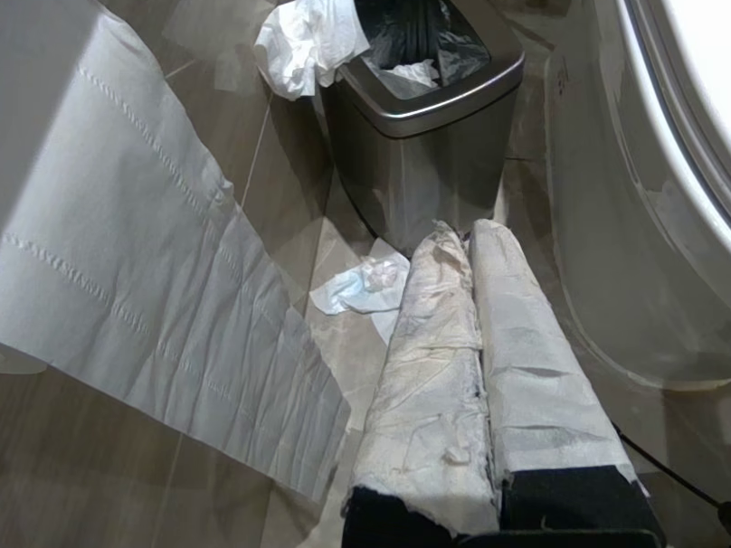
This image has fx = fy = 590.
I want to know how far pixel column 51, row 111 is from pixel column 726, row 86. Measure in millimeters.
347 millimeters.
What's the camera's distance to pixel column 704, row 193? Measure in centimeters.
33.2 centimeters.
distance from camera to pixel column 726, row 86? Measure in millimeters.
327 millimeters.
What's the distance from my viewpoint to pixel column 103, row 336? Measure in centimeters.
17.9 centimeters.
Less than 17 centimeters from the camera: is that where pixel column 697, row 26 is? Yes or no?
No.
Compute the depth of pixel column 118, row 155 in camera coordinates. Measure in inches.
6.8 inches.
